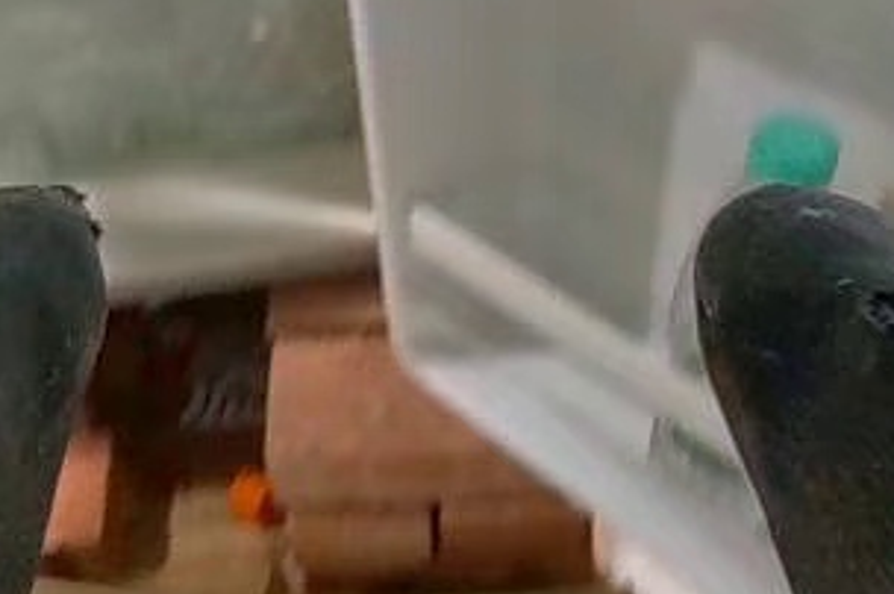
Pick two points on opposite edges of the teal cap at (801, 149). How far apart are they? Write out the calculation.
Real span ≈ 3.0 cm
Edges: (749, 146), (840, 152)
Apparent span = √((840 - 749)² + (152 - 146)²) = 91 px
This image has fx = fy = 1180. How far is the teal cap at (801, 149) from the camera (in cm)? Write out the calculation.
Depth = focal length × real span / apparent span = 1180 × 3.0 / 91 = 38.9 cm
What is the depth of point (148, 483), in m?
0.944
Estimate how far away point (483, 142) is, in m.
0.537
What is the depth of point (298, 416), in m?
0.781
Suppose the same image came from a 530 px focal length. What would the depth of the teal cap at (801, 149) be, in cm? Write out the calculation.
Depth = focal length × real span / apparent span = 530 × 3.0 / 91 = 17.5 cm
